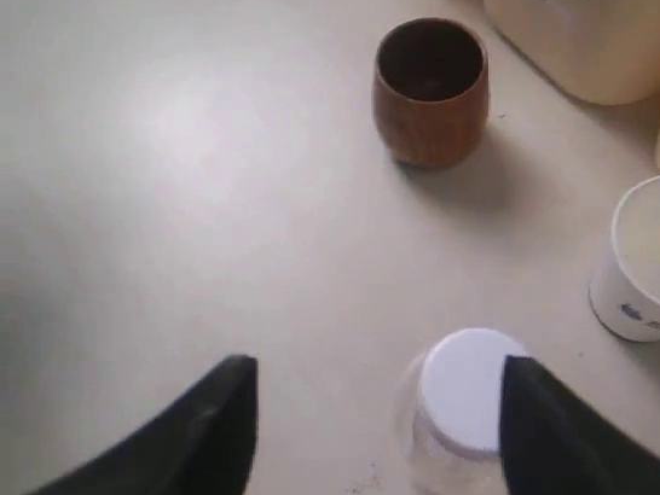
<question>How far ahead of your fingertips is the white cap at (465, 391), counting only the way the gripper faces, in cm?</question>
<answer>Approx. 6 centimeters.</answer>
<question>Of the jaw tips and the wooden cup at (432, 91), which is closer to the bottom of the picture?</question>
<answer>The jaw tips are nearer the bottom of the picture than the wooden cup at (432, 91).</answer>
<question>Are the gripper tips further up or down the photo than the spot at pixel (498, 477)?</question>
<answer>In the photo, the gripper tips appear further up.</answer>
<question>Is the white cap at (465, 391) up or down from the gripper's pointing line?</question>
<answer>It's down in the gripper's frame.</answer>
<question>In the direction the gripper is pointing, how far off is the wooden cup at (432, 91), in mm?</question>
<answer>The wooden cup at (432, 91): 308 millimeters.</answer>
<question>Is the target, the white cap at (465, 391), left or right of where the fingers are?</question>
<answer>The white cap at (465, 391)? right.</answer>
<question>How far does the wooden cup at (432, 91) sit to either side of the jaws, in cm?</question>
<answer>Just about 4 centimeters right.</answer>
